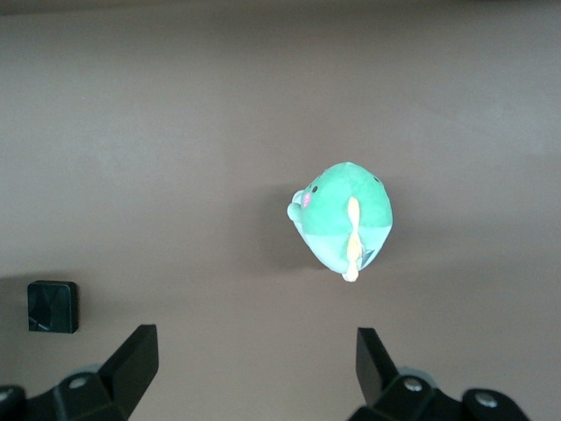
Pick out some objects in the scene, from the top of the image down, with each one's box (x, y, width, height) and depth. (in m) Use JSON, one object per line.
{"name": "teal plush toy", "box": [288, 162, 105, 120], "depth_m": 0.357}
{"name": "black square box", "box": [27, 281, 51, 52], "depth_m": 0.548}

